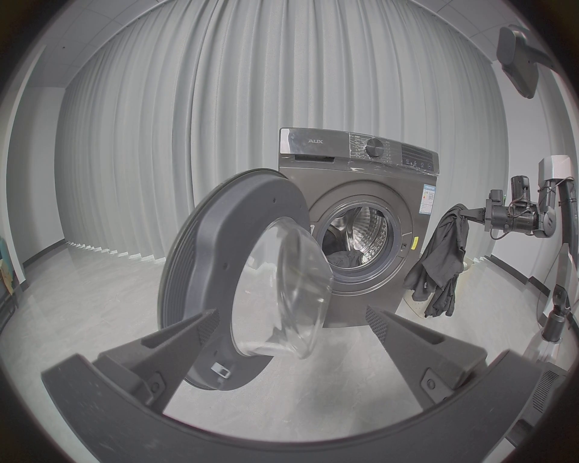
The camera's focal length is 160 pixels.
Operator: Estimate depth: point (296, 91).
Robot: 31.7 inches
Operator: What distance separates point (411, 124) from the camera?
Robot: 33.3 inches
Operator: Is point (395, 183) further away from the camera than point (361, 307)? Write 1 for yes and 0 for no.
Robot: 0
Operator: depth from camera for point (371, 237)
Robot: 28.7 inches
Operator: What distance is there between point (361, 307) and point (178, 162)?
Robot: 55.3 inches
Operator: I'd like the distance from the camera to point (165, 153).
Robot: 34.4 inches
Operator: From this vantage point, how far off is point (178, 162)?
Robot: 35.5 inches
